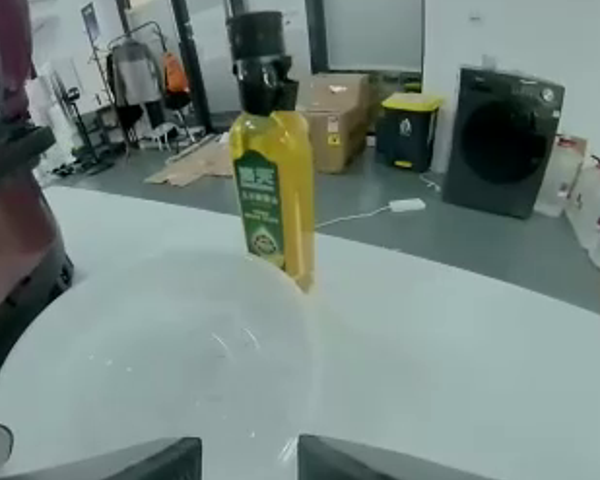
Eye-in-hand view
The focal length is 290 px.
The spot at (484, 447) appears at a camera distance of 0.13 m.
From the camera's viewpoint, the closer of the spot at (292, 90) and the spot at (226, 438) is the spot at (226, 438).
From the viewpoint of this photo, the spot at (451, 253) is 1.52 m away.
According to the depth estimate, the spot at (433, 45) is 2.06 m from the camera.
